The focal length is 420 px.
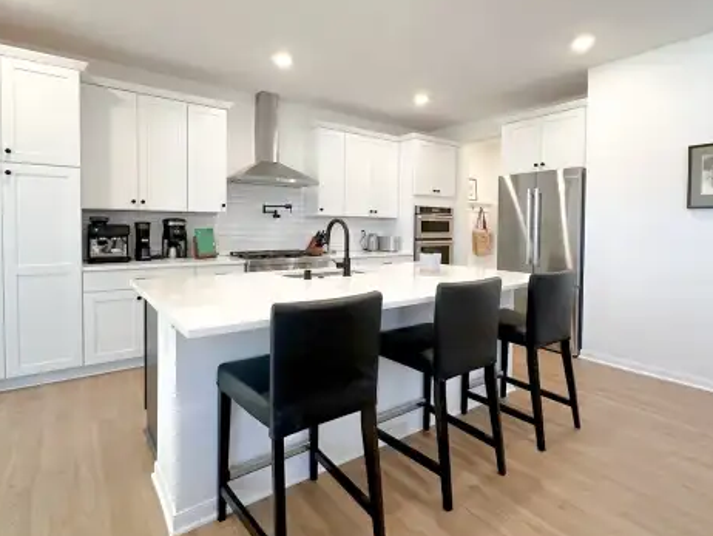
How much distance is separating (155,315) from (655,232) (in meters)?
3.69

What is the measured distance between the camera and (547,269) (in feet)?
13.3

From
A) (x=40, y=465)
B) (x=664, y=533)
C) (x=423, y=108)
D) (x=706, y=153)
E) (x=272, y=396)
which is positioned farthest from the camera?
(x=423, y=108)

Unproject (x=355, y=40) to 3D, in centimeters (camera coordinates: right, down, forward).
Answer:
(0, -179, 315)

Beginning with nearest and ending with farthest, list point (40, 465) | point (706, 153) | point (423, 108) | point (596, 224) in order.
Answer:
point (40, 465) < point (706, 153) < point (596, 224) < point (423, 108)

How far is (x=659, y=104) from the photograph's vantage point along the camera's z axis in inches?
126

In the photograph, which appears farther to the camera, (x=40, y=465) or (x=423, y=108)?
(x=423, y=108)

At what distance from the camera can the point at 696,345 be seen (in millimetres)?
3150

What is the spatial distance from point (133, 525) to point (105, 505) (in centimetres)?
22

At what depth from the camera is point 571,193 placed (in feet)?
12.6

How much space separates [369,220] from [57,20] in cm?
372

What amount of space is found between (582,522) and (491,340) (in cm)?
79

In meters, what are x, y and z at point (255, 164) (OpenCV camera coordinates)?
(-1.04, -1.09, 4.32)

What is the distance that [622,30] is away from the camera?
112 inches

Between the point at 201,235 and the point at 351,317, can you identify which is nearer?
the point at 351,317

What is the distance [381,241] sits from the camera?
572 cm

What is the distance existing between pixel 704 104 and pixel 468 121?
115 inches

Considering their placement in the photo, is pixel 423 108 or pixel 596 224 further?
pixel 423 108

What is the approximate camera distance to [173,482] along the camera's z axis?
1.72m

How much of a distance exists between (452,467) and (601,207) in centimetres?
275

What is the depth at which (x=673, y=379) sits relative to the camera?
10.8 feet

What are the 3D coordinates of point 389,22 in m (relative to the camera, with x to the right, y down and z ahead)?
(0.24, -1.75, 2.83)

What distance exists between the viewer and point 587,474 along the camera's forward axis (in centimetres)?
208
